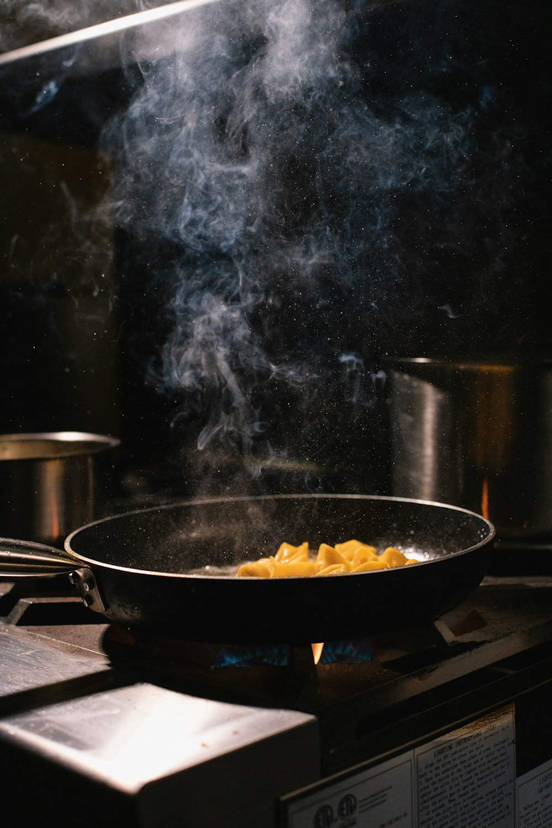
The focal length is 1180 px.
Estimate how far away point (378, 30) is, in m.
1.032
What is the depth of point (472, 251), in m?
1.040
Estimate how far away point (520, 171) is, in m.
1.008
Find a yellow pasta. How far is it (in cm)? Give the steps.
Pixel: (324, 560)
Opposite edges: (240, 566), (414, 558)
Apparent size = sqrt((414 - 240)**2 + (566 - 558)**2) = 174 px
Real size ~ 12.2 cm
Depth = focal length * real size / apparent size = 1180 * 12.2 / 174 = 82.7 cm
